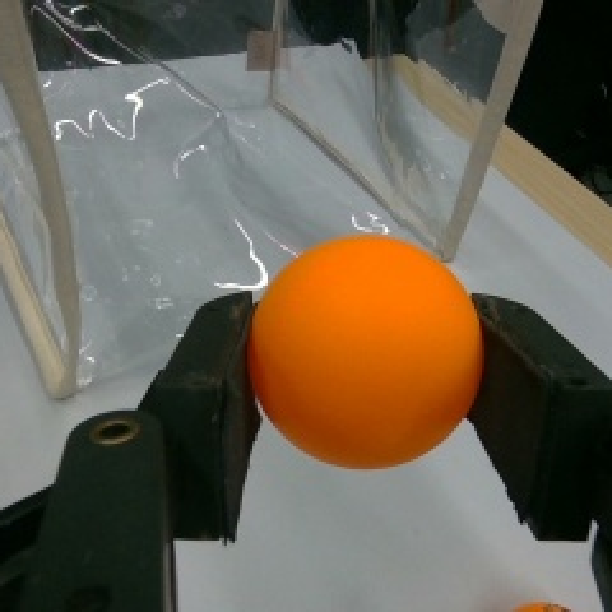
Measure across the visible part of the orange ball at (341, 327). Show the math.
True span ≈ 3.6 cm
Opposite edges: (283, 269), (447, 433)
Span in the image = √((447 − 283)² + (433 − 269)²) = 232 px
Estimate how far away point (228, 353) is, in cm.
7.9
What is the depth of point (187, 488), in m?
0.072
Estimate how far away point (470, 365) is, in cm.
8.5
